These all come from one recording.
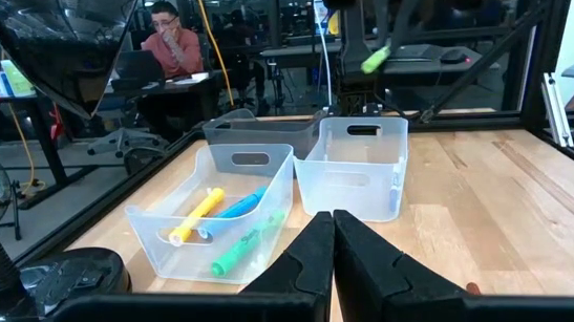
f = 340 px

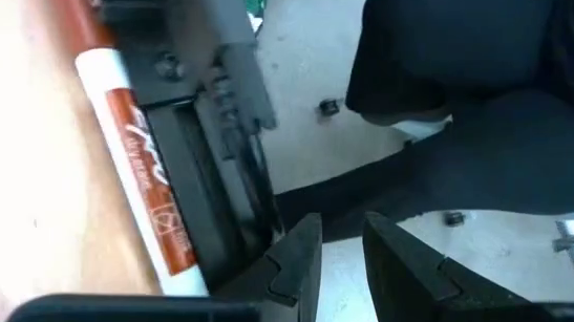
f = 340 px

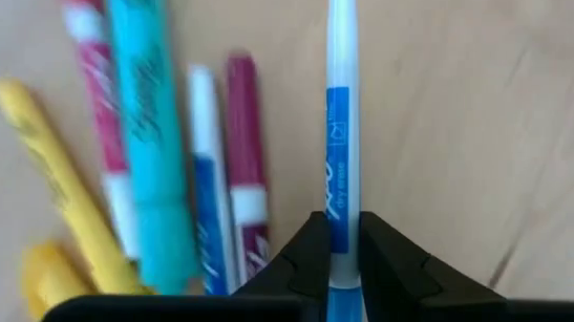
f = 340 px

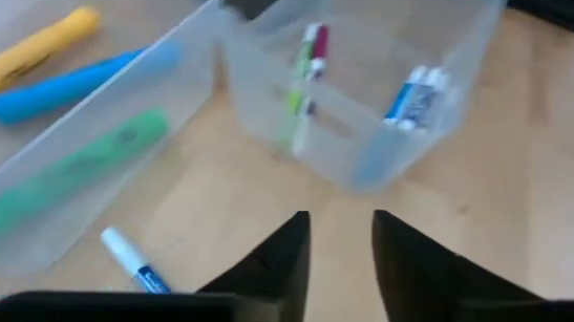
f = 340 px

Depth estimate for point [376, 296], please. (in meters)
0.20 metres
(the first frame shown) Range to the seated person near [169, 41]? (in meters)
2.23 metres
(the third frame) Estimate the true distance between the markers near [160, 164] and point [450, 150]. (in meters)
0.11 metres
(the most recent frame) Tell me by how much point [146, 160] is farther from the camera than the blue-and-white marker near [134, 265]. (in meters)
0.04 metres
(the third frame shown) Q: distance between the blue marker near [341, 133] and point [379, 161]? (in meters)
0.04 metres
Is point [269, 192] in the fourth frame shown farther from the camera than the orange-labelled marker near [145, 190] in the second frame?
Yes
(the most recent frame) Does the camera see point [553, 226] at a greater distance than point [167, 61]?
Yes
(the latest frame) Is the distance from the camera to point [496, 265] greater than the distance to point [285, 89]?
Yes
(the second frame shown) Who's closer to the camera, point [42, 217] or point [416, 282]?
Point [416, 282]
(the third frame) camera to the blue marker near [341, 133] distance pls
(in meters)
0.10 metres
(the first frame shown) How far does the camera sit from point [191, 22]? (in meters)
2.76 metres
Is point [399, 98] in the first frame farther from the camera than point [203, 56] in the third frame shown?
Yes
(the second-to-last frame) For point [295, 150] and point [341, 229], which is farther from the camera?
Point [295, 150]
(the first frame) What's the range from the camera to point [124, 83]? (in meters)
2.07 metres
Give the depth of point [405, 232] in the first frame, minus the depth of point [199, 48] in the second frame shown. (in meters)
0.30 metres
